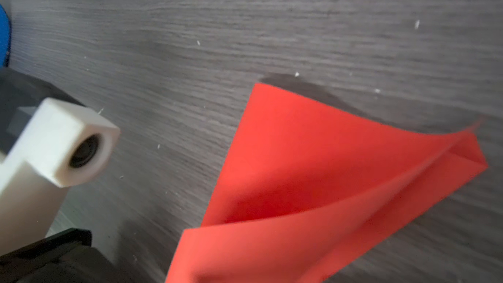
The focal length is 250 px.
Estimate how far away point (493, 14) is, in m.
0.075
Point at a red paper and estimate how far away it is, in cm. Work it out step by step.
Pixel: (327, 178)
Edge pixels: (244, 113), (346, 264)
Size in the image = sqrt((346 - 244)^2 + (264 - 113)^2) = 182 px
Physical size: about 7.4 cm
Depth = focal length * physical size / size in the image = 250 * 7.4 / 182 = 10.2 cm
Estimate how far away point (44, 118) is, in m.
0.102
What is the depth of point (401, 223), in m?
0.082
